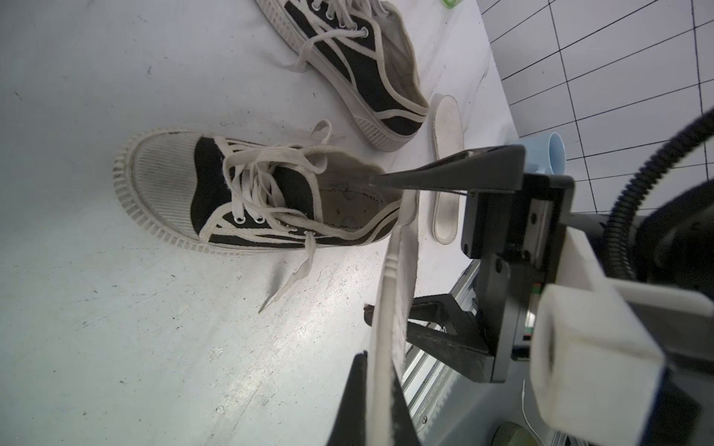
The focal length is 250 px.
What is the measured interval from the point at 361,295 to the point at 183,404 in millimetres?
192

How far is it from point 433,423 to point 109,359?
1.330 ft

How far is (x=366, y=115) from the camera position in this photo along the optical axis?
28.9 centimetres

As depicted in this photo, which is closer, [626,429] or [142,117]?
[626,429]

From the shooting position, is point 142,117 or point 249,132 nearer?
point 142,117

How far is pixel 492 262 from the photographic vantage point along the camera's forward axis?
6.07 inches

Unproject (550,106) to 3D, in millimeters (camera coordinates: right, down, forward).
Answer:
(400, -240, 548)

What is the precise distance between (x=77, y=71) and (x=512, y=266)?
0.32 meters

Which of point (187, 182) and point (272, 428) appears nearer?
point (187, 182)

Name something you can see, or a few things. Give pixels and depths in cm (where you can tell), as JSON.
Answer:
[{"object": "spare insole", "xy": [446, 216]}, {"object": "shoe", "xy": [232, 185], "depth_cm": 17.7}, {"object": "blue cup", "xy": [549, 155], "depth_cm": 45.3}]

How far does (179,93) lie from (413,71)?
0.748 feet

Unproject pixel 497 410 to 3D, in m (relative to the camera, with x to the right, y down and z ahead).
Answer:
(0.244, 0.331, 0.474)

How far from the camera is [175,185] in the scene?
182 mm

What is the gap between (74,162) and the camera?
178 mm

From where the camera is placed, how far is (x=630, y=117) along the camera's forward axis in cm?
46.7

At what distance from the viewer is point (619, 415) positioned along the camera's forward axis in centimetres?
6.6

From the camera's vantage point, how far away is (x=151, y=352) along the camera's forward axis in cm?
20.0

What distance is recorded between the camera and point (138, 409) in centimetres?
19.5
